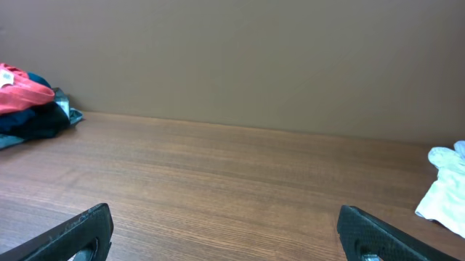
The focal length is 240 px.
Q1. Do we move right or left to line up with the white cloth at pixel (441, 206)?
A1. Looks like right.

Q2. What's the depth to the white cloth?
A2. I'd estimate 36.2 centimeters.

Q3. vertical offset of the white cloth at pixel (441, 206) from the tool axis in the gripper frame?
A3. Go 18.8 centimeters down.

